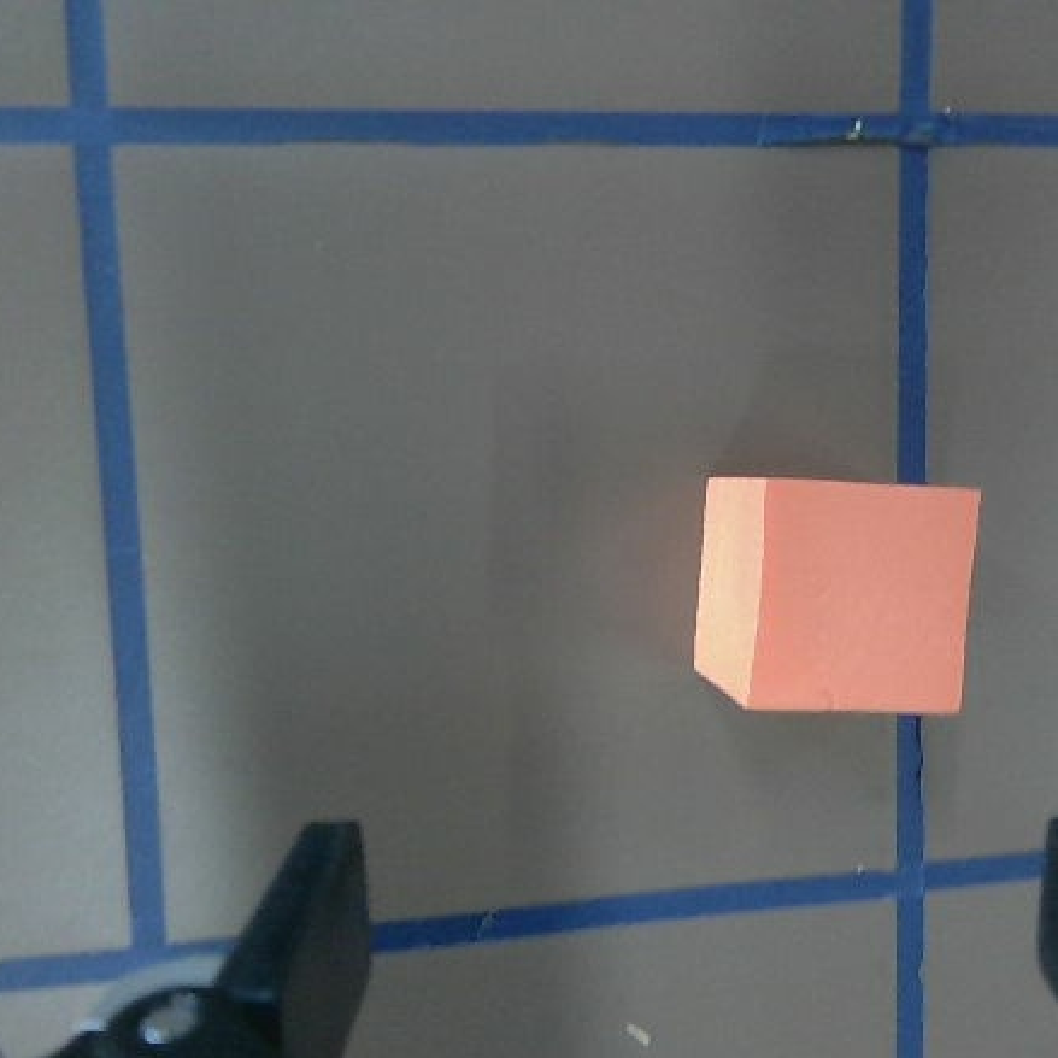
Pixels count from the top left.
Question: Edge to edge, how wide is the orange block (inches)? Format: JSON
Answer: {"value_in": 3.1}

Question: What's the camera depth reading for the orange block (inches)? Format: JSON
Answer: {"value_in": 11.7}

